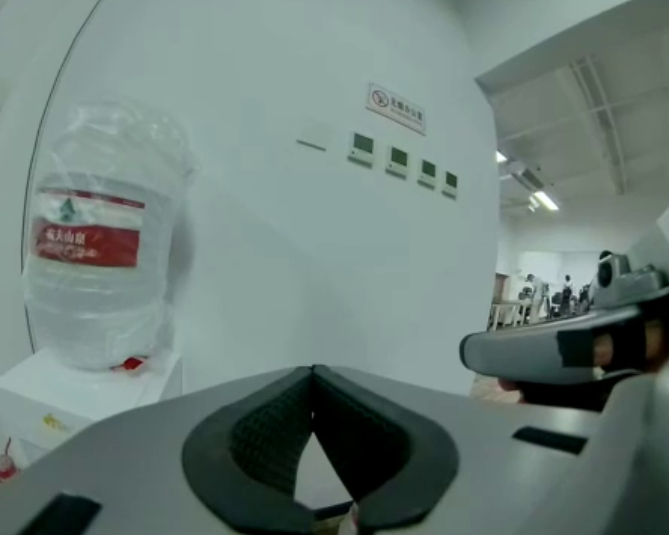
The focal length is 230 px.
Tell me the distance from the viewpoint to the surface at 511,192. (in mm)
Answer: 3463 mm
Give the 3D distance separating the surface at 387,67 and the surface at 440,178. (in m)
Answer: 0.45 m
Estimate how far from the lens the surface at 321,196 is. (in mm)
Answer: 577 mm
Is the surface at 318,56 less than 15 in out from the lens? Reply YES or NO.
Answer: NO
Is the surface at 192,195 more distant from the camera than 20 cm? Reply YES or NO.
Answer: YES
